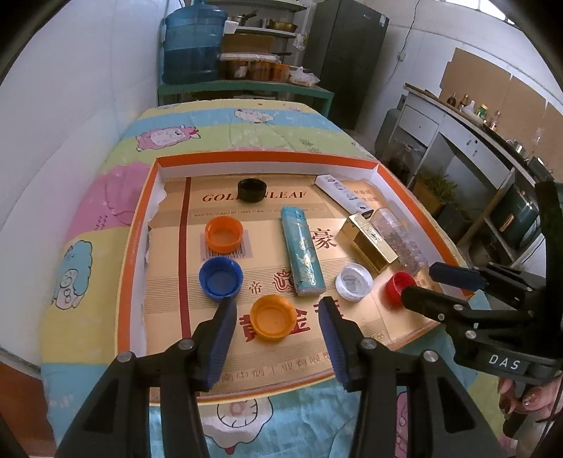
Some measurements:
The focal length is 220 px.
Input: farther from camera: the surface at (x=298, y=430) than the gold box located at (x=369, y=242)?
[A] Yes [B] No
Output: B
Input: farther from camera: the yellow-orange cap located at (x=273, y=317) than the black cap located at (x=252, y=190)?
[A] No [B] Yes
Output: A
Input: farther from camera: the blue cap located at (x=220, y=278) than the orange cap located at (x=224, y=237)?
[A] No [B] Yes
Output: A
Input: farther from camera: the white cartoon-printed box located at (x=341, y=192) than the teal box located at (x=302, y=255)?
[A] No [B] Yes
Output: B
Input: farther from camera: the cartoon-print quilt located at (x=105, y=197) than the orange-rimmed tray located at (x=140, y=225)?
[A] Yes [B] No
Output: A
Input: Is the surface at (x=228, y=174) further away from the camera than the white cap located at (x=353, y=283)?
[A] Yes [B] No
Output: A
